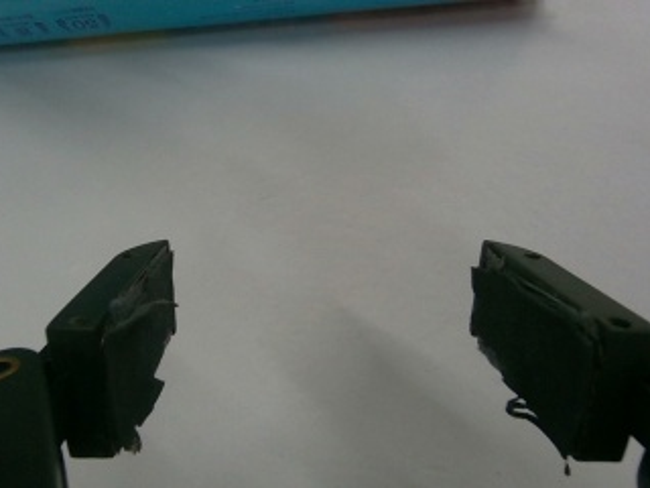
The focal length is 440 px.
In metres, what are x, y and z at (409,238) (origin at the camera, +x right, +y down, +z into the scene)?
(0.030, -0.002, 0.163)

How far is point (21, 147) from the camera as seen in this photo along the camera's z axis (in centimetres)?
17.5

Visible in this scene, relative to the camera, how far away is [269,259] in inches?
6.16

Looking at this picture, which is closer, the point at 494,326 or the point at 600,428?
the point at 600,428

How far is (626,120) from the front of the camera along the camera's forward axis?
0.194 metres

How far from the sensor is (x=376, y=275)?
156 mm

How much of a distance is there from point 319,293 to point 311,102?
8.9 centimetres

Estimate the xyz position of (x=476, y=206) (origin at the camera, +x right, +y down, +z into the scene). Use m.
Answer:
(0.056, -0.014, 0.171)

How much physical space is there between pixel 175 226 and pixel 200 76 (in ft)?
0.260

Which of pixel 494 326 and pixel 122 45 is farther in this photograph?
pixel 122 45

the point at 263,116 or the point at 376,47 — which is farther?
the point at 376,47

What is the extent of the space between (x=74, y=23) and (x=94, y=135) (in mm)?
49

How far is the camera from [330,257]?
158 mm

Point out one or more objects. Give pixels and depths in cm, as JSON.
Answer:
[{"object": "tube", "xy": [108, 21], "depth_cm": 18.1}]

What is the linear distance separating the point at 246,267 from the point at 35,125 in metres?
0.118

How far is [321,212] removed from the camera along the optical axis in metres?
0.167

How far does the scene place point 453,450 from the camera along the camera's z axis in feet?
0.431

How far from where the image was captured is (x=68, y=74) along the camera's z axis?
19.5cm
